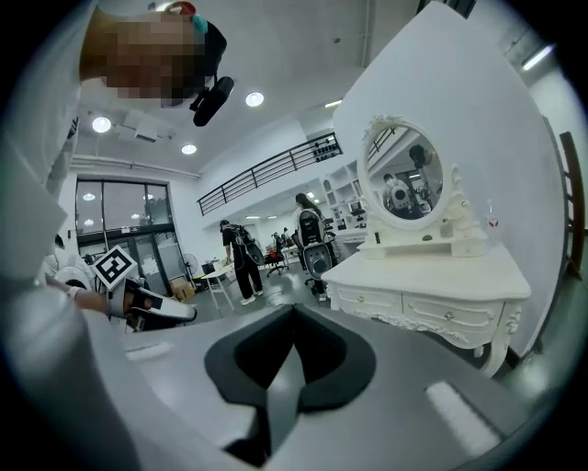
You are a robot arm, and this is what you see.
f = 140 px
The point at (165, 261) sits 3746mm from the camera.
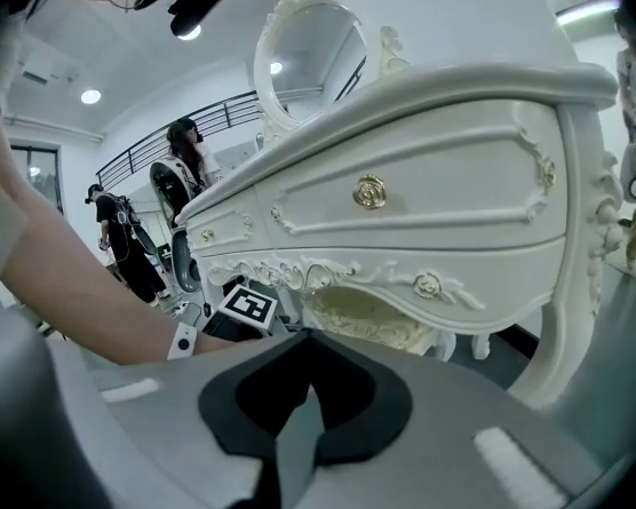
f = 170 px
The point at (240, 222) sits 314mm from the camera.
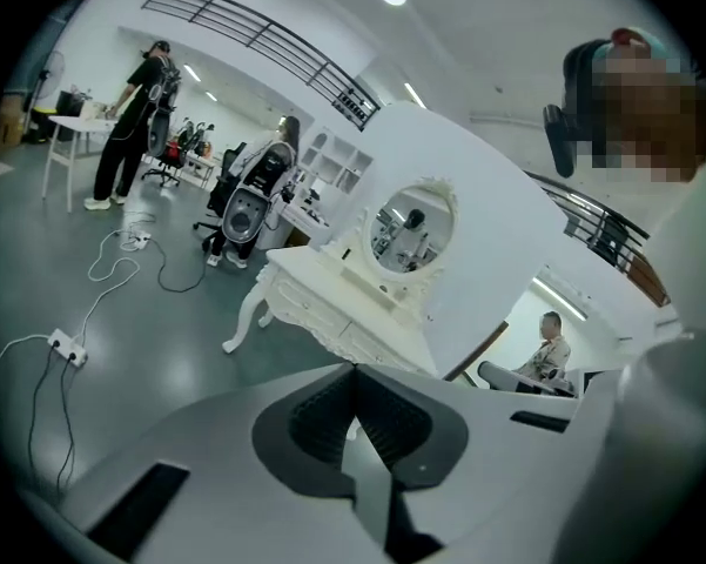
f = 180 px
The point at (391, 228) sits 1037mm from the camera.
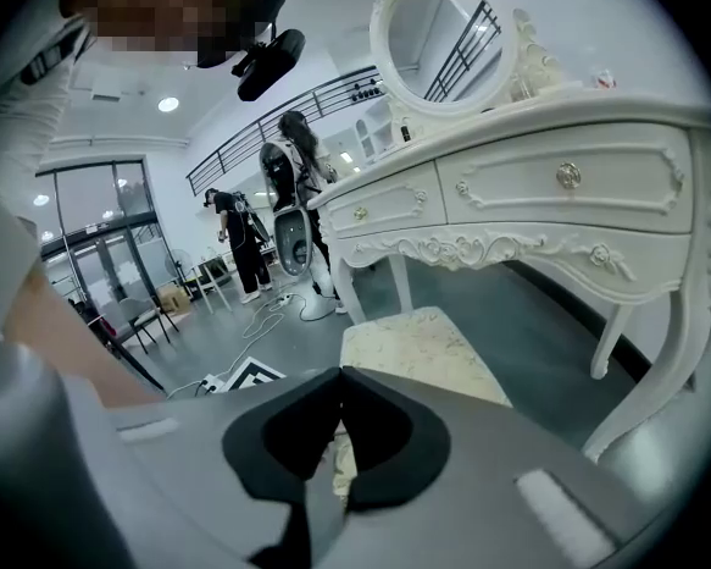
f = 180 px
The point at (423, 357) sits 324mm from the camera.
